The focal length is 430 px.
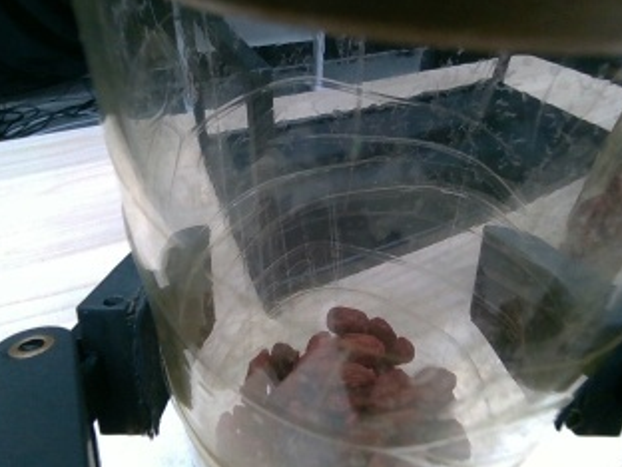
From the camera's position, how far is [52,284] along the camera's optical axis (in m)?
0.26

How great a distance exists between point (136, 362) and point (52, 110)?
2307mm

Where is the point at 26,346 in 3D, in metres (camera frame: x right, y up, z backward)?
(-0.043, -0.017, -0.065)

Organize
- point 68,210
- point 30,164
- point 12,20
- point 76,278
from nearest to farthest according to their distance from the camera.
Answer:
point 76,278, point 68,210, point 30,164, point 12,20

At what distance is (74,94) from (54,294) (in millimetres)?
2195

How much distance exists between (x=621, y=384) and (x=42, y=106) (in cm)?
240.0

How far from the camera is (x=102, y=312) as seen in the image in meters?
0.07

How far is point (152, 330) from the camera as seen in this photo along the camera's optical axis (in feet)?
0.25

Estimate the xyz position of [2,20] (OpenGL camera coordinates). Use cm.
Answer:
(-125.9, 86.8, -173.2)

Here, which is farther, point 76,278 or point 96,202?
point 96,202

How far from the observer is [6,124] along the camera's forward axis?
1.84 metres

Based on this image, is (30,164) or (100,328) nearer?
(100,328)

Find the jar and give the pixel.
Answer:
(361, 232)

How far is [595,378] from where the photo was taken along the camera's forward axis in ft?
0.25

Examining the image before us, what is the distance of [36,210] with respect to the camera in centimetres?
32.1

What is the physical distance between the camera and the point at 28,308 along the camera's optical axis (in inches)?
9.71

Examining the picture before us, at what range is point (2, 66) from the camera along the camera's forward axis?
182.9cm
